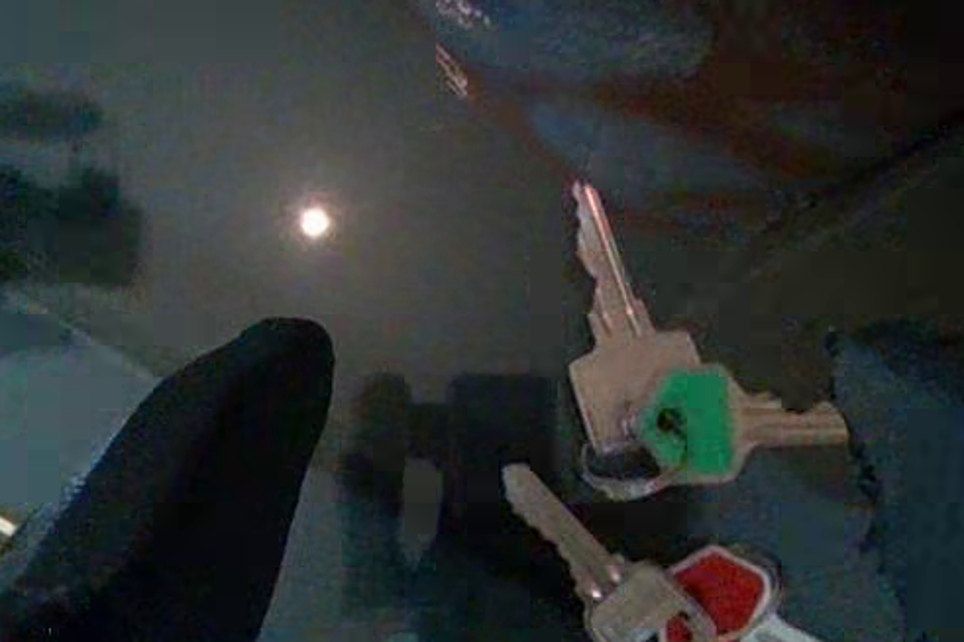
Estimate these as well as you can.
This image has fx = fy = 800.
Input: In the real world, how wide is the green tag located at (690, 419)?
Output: That'd be about 0.6 inches.
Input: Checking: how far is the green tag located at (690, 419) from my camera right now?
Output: Close to 5.3 inches.
